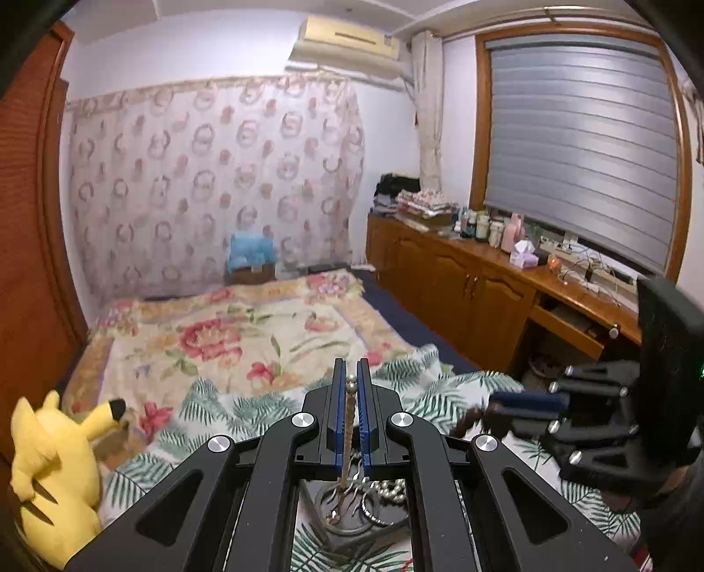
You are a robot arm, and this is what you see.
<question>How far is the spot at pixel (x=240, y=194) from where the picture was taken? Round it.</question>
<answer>approximately 1.7 m</answer>
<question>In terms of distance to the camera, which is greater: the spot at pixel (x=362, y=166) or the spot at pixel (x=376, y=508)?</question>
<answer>the spot at pixel (x=362, y=166)</answer>
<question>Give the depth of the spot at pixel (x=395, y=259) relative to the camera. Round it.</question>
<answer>approximately 2.0 m</answer>
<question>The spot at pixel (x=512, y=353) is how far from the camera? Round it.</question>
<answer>approximately 1.2 m</answer>
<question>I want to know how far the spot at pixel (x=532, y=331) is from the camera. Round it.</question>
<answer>approximately 1.2 m</answer>
